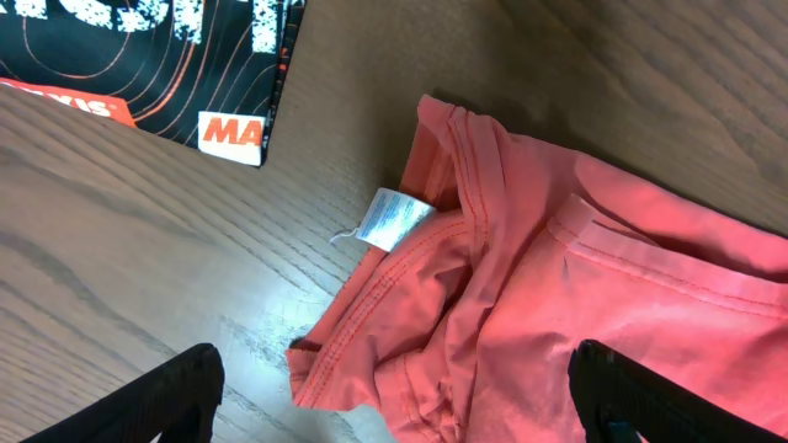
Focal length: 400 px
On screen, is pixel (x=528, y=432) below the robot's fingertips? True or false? True.
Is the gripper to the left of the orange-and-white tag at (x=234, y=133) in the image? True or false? False.
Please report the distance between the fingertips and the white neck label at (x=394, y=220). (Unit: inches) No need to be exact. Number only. 5
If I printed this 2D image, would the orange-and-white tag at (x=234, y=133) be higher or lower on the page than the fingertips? Higher.
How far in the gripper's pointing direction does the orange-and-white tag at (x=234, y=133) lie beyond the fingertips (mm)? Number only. 131
